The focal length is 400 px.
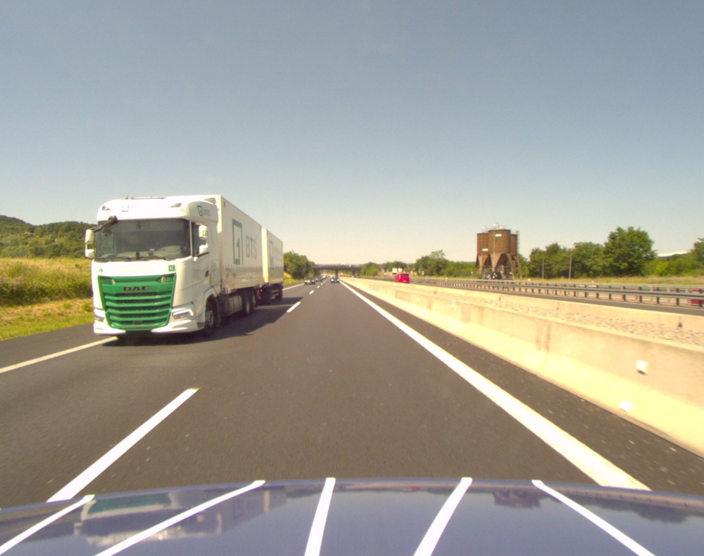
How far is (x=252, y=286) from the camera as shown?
16.2 meters

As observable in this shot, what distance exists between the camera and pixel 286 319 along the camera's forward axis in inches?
597

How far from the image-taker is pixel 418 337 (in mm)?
10466

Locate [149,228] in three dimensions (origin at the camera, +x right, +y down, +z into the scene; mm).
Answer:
(-4808, -1166, 9253)

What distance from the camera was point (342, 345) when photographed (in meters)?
9.51

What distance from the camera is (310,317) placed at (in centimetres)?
1581

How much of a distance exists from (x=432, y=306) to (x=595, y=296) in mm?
27903

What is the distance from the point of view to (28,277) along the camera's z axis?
17.9 meters

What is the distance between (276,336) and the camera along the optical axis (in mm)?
10913

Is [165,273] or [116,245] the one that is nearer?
[165,273]

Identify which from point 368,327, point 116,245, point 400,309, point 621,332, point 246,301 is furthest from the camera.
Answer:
point 400,309

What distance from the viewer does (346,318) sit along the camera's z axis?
1504 cm

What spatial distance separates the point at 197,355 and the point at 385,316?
8.07 m

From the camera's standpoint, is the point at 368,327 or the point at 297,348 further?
the point at 368,327

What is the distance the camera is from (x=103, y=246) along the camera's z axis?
926 cm

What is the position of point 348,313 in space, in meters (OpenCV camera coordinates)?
(-0.23, 1.48, 17.15)

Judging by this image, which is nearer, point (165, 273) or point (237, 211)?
point (165, 273)

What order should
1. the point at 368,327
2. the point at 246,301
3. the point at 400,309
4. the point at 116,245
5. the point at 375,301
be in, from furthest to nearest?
1. the point at 375,301
2. the point at 400,309
3. the point at 246,301
4. the point at 368,327
5. the point at 116,245

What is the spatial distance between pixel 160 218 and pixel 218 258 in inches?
96.6

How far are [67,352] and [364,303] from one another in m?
14.9

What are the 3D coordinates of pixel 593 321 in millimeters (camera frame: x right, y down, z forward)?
(5084, 910, 8850)

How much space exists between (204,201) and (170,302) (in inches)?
154

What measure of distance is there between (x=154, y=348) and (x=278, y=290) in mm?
16310
